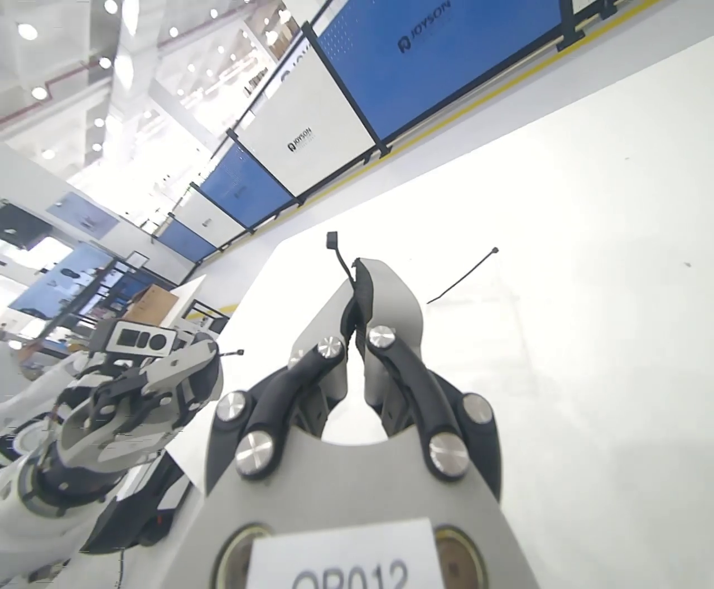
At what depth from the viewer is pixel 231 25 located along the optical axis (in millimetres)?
3680

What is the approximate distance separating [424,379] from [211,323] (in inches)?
97.97

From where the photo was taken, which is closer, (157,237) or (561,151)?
(561,151)

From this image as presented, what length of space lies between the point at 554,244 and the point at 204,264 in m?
4.942

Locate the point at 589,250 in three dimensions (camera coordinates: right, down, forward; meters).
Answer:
(0.202, -0.029, 0.222)

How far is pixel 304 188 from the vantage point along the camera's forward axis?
2943 millimetres

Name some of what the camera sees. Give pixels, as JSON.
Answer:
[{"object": "black zip tie", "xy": [337, 251]}]

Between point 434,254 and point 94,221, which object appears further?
point 94,221

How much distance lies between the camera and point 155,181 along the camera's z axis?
463.2 cm

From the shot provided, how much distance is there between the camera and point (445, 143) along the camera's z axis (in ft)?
5.692

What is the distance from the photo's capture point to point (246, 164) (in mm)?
2791

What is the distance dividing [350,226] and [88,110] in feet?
20.646

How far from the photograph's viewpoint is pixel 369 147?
2.398 meters

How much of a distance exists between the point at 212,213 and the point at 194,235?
0.722m

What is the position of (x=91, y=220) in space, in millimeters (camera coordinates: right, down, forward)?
(-4018, -934, 3677)

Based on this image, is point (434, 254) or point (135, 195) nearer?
point (434, 254)

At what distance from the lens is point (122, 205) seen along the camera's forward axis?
14.457 feet

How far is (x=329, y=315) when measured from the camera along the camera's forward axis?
0.326ft
